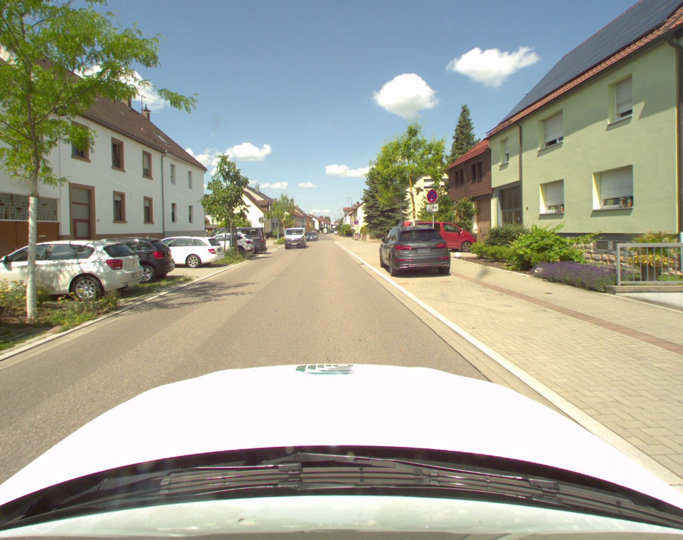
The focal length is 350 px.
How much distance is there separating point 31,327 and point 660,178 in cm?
1606

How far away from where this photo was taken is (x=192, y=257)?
15.9m

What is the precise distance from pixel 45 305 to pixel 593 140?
58.4 ft

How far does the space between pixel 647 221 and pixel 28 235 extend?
16.3m

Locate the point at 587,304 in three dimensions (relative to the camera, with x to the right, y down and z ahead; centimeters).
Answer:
(458, 60, 707)

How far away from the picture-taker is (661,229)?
11.1m

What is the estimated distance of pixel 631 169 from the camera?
12201 mm

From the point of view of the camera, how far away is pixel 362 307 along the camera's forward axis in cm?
719

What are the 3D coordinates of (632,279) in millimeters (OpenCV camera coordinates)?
(7193, 175, 9374)

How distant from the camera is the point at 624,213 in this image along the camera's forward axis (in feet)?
40.4

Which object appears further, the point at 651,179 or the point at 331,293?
the point at 651,179

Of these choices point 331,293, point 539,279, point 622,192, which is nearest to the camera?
point 331,293

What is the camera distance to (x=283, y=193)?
4882 cm

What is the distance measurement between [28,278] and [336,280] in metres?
7.36

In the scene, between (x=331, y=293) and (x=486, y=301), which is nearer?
(x=486, y=301)

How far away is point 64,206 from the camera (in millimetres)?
15492

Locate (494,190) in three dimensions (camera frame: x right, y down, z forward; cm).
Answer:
(912, -478, 2155)

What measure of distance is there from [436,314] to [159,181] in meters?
24.4

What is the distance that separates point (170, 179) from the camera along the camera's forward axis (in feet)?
86.8

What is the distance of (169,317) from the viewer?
21.5ft

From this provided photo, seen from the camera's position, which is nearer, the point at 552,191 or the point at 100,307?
the point at 100,307

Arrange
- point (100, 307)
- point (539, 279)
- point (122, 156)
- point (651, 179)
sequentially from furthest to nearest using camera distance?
point (122, 156) → point (651, 179) → point (539, 279) → point (100, 307)

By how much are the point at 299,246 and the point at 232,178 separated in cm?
1397
